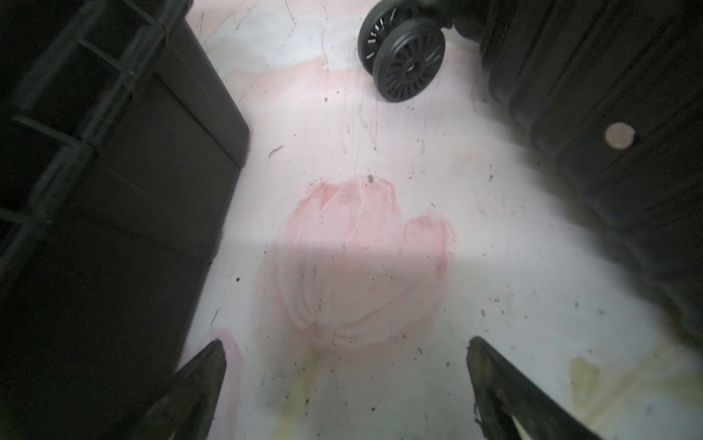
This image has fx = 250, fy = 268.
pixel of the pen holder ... Can't see any pen holder
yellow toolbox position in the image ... Not in frame
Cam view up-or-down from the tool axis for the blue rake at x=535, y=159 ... Blue rake not found
fingertips to the small black ribbed hard-shell suitcase at x=608, y=152 (cm) ... 13.6
